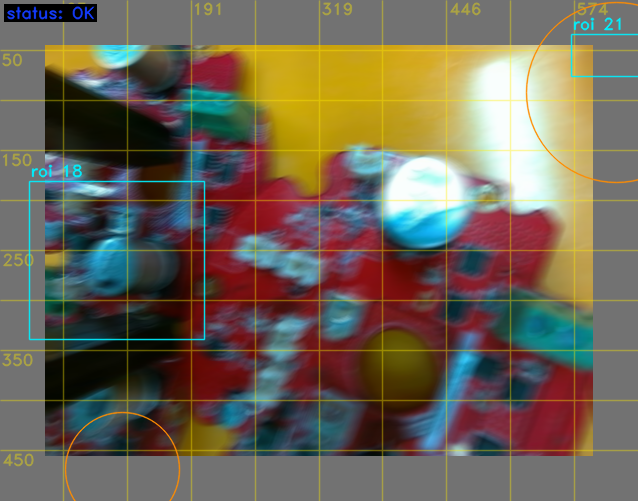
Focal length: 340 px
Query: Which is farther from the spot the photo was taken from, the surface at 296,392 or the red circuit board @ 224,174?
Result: red circuit board @ 224,174
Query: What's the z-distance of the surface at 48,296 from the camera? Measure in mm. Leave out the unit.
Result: 115
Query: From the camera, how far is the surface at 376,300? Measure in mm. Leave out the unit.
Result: 76
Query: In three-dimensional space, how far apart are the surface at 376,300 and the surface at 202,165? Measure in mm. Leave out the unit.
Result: 67
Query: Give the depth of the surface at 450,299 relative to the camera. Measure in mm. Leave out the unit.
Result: 71
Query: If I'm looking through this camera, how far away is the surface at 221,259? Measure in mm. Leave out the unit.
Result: 85
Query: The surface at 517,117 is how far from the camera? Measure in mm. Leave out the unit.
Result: 75
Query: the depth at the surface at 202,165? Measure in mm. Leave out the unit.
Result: 103
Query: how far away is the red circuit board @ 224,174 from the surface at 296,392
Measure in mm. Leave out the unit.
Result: 64
